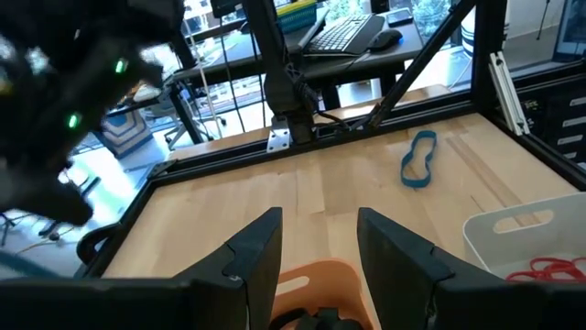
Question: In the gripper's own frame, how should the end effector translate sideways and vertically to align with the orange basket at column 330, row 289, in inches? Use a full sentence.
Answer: To line the gripper up with the orange basket at column 330, row 289 in its own frame, it should move 1.0 in to the right and 6.5 in down.

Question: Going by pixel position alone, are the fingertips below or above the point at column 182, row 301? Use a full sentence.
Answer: In the picture, the fingertips are above the point at column 182, row 301.

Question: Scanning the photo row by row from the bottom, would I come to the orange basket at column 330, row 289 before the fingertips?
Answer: Yes.

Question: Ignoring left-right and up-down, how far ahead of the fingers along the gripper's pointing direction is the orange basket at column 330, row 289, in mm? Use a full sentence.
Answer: In the pointing direction, the distance still to close between the jaws and the orange basket at column 330, row 289 is 146 mm.

